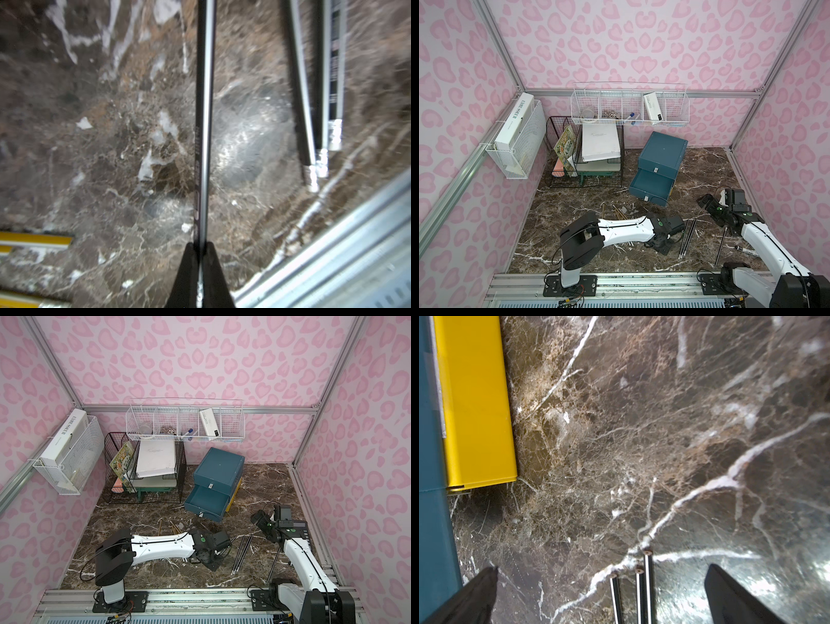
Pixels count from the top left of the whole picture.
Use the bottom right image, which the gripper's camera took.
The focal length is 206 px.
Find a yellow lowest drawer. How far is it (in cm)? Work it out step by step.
Pixel: (474, 388)
Edges: (440, 384), (505, 377)
Span in the image = sqrt((505 - 440)^2 + (384 - 377)^2) = 65 px
Actual span ≈ 7.0 cm
Distance from the camera = focal length * actual span / span in the image = 206 * 7.0 / 65 = 22.2 cm
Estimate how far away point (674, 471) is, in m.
0.155
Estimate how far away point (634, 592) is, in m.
0.180
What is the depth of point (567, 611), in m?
0.227
